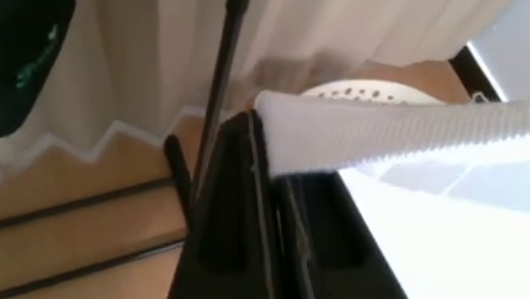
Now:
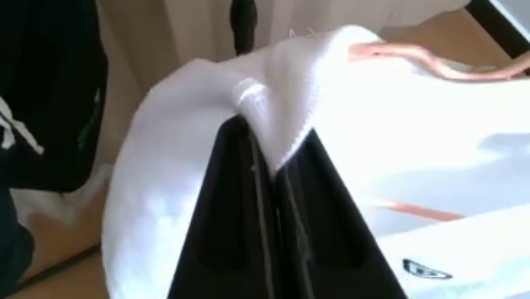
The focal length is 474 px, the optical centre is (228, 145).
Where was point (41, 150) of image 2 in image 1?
out of view
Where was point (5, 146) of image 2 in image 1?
out of view
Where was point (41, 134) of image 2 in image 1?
out of view
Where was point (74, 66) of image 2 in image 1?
out of view
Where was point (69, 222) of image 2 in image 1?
out of view
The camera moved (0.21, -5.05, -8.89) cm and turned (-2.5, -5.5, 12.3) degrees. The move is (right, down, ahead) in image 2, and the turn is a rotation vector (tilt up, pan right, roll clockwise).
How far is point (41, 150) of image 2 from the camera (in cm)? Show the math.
In image 1: out of view, so can't triangulate
Depth ≈ 57.2 cm
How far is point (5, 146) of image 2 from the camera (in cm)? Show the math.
In image 1: out of view, so can't triangulate
Depth ≈ 48.7 cm
